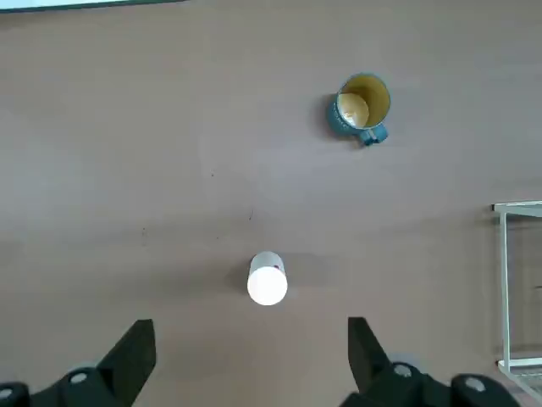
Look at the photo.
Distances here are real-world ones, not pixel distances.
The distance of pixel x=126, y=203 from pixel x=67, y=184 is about 10.9 centimeters.
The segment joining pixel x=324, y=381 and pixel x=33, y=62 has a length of 76.8 centimeters.
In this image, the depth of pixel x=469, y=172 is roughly 58.1 centimeters.
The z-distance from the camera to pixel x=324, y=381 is 60.6 centimeters.
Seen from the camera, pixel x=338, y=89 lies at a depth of 56.9 centimeters.
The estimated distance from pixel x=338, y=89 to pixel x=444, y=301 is 42.8 centimeters.
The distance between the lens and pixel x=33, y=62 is 56.0 centimeters.
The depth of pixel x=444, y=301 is 59.7 centimeters.
